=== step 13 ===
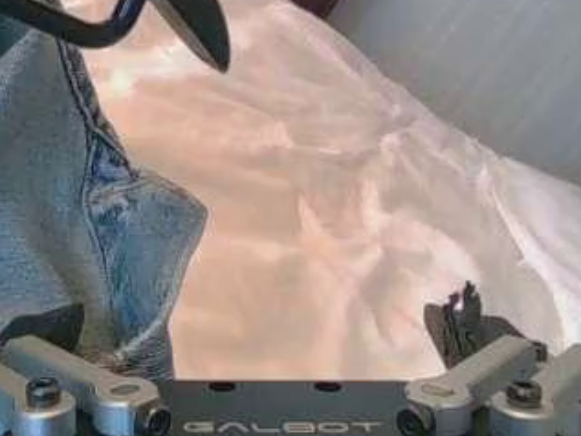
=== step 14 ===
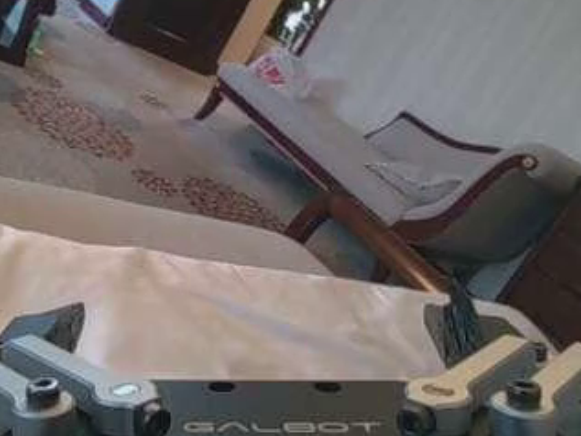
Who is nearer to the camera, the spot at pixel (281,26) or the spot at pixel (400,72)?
The spot at pixel (400,72).
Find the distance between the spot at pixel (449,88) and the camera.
About 3.81 metres.
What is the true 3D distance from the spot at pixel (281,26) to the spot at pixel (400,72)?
About 1.62 metres.
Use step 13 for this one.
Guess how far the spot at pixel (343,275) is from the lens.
About 0.59 metres.
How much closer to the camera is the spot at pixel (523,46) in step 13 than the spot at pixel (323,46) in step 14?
1.15 metres.
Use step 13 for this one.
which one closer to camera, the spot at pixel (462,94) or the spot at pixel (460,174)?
The spot at pixel (460,174).
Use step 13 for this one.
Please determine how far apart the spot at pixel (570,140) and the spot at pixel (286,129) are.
About 2.89 metres.
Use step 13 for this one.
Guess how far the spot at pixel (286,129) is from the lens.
About 0.80 metres.
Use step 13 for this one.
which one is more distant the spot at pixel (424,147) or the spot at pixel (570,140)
The spot at pixel (570,140).
